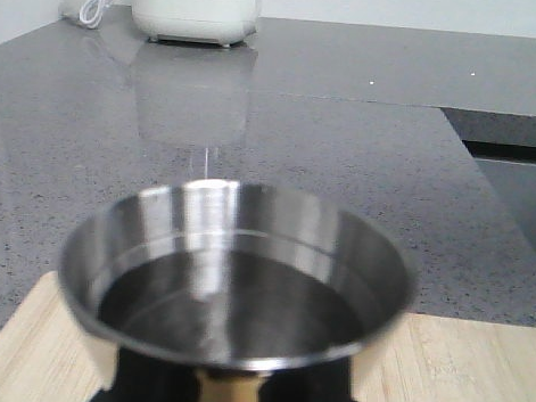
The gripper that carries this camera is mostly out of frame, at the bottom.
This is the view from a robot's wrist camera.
Input: The wooden board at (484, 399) relative to the end effector axis, up/down, as seen from the wrist camera, in cm? A rough figure will do.
Output: down by 8 cm
Input: Check whether the jigger sits less than 1.2 cm away from the jaw tips.
Output: no
Input: Going 4 cm along the direction the fingers point: short of the wooden board still?
Output: yes
Input: To center the gripper on the wooden board, go left or right?
Output: right
